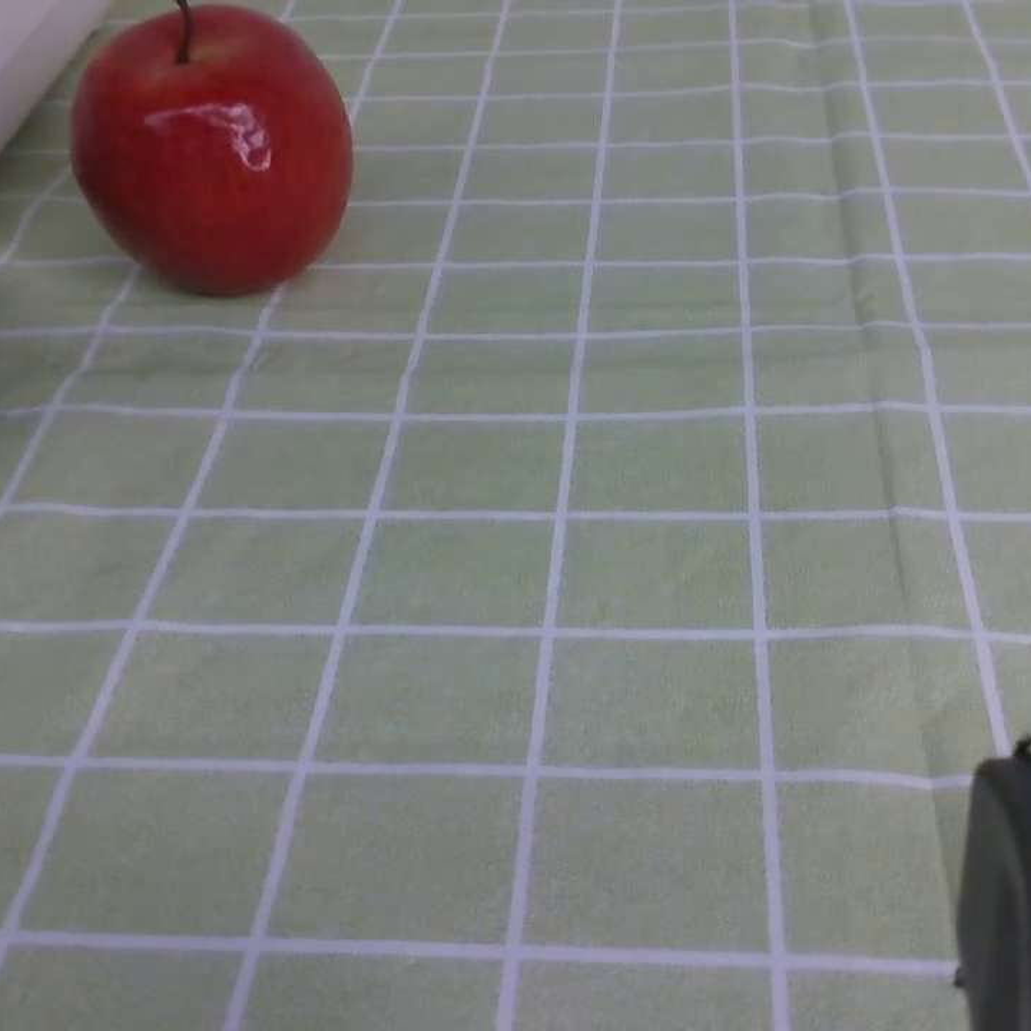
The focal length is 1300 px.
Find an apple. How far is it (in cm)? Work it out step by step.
Position in the image: (211, 141)
Edges: (93, 213), (336, 86)
Apparent size = √((336 − 93)² + (213 − 86)²) = 274 px
True size ≈ 7.9 cm
Depth = focal length × true size / apparent size = 1300 × 7.9 / 274 = 37.5 cm
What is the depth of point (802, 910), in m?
0.24
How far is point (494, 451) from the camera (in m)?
0.34
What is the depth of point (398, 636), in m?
0.30
